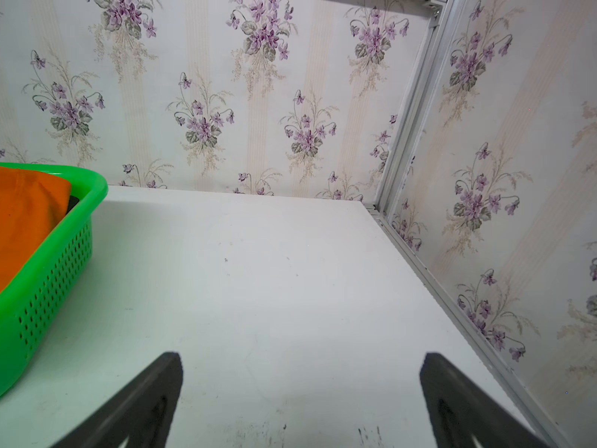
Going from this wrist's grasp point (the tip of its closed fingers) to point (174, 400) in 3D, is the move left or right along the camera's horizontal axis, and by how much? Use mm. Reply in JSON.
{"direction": "left", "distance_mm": 45}

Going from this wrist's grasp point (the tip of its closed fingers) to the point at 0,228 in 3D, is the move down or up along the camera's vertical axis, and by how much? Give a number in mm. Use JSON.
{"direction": "up", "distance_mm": 46}

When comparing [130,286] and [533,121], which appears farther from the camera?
[533,121]

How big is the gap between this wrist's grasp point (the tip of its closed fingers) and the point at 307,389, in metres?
0.162

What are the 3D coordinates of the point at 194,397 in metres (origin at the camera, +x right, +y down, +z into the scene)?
(-0.088, 0.137, 0.213)

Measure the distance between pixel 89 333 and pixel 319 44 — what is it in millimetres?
539

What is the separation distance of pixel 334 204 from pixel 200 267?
0.329 metres

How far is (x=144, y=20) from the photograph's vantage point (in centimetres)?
42.1

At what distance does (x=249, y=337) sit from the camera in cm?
26.4

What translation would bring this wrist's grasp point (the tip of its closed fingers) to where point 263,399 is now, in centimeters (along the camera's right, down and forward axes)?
(-3.0, 9.1, 12.3)

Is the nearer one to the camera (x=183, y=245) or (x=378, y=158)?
(x=183, y=245)

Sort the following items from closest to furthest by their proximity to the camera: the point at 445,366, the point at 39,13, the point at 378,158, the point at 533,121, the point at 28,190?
the point at 445,366 → the point at 28,190 → the point at 533,121 → the point at 39,13 → the point at 378,158

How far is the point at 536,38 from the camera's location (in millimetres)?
343

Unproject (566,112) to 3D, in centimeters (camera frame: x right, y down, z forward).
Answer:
(33.0, -12.8, 31.0)

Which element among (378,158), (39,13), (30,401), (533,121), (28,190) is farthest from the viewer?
(378,158)

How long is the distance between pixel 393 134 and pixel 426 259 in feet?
0.897

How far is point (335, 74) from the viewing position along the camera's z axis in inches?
19.95

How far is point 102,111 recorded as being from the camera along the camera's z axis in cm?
46.6

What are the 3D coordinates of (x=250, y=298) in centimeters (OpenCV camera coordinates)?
(-5.9, 8.5, 30.9)

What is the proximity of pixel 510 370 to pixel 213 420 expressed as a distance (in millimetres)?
390

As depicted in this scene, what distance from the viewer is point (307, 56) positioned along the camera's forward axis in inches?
19.06

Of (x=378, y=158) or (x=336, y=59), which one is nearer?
(x=336, y=59)

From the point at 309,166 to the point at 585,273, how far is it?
45.9cm

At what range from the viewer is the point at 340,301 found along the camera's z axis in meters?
0.325

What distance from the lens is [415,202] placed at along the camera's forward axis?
22.16 inches

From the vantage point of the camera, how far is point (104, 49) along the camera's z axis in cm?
42.8

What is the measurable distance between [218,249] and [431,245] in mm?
410
